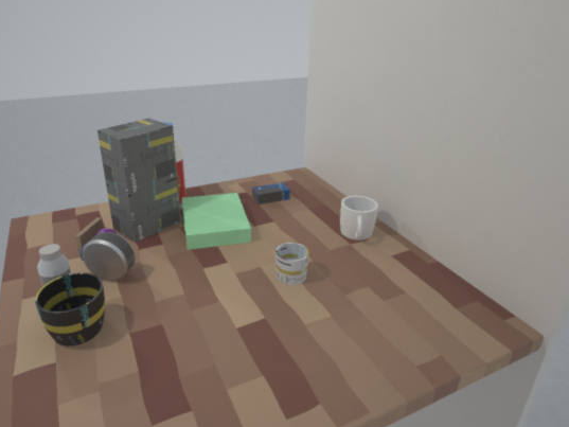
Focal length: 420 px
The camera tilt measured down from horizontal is 29 degrees.
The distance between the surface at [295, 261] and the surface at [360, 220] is 19.0 cm.
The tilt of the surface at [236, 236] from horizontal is 90 degrees.
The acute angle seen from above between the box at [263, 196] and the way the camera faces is 67 degrees.
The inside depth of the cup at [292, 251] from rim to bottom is 5.0 cm.
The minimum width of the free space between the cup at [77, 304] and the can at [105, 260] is 6.6 cm.
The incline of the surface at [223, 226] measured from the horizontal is 2 degrees.
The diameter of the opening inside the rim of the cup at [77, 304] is 8.5 cm.
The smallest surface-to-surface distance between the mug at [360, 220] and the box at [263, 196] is 16.7 cm.
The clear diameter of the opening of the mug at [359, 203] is 6.6 cm.
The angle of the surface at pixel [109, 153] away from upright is 0 degrees.
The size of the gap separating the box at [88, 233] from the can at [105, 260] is 6.2 cm.
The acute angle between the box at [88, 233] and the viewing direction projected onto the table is 10 degrees.
